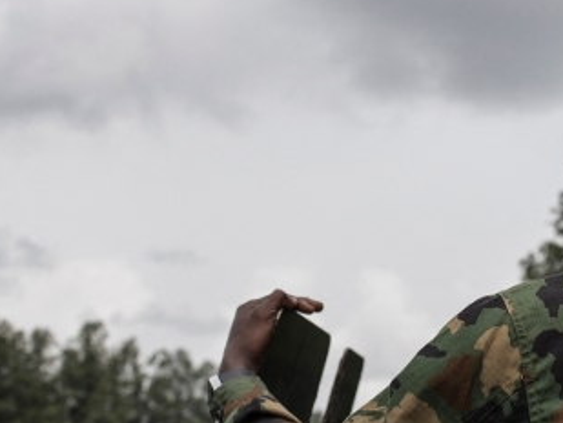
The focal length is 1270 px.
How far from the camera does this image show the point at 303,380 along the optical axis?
3747 millimetres

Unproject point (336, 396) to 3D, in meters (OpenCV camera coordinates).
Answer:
(0.17, 0.57, 3.89)

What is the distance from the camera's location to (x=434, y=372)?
2.45 m

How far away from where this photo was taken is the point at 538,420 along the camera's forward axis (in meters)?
2.43

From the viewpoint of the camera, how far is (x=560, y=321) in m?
2.46

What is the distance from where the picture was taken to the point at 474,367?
2453 millimetres

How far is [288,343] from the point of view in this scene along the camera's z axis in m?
3.50

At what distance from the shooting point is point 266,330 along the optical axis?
3185mm

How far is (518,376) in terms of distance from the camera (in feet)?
8.02

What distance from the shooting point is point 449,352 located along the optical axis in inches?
96.9
